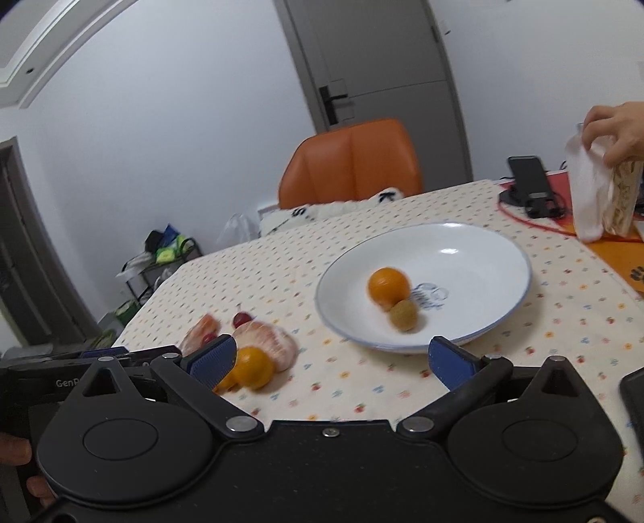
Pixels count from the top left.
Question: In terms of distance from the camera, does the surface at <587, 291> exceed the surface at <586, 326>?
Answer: yes

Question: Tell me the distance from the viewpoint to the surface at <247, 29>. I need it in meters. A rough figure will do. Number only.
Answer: 1.3

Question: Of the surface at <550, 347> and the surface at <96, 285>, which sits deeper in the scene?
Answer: surface at <96, 285>

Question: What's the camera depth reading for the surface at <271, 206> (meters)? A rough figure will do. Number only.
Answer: 1.8

